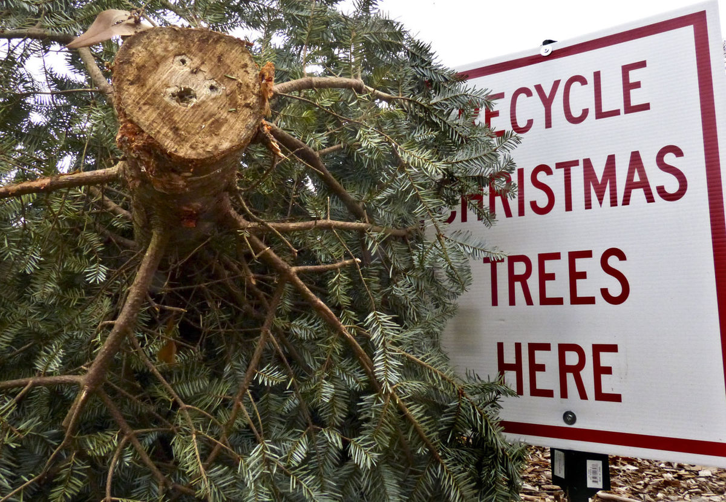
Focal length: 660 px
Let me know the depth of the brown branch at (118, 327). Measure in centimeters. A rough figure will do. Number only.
58
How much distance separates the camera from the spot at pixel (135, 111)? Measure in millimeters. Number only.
497
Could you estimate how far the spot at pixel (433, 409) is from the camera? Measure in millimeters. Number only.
798
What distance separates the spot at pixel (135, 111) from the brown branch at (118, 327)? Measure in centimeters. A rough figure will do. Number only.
20
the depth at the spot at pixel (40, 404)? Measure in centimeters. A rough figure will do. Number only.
66
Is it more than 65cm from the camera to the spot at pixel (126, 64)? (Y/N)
N
